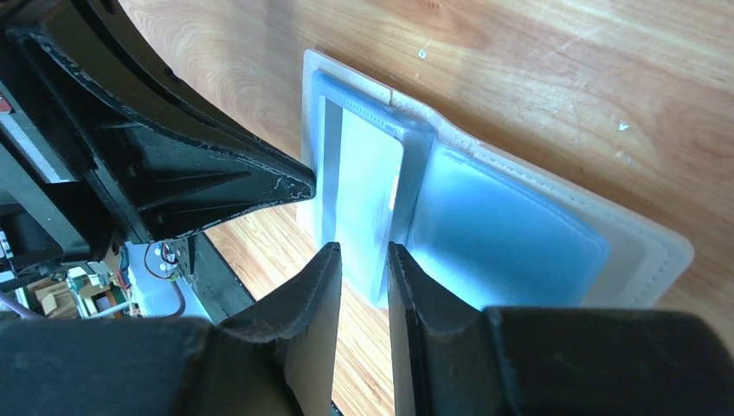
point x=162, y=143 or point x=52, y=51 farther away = point x=162, y=143
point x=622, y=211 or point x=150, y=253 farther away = point x=150, y=253
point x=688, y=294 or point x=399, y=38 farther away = point x=399, y=38
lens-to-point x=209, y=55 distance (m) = 0.255
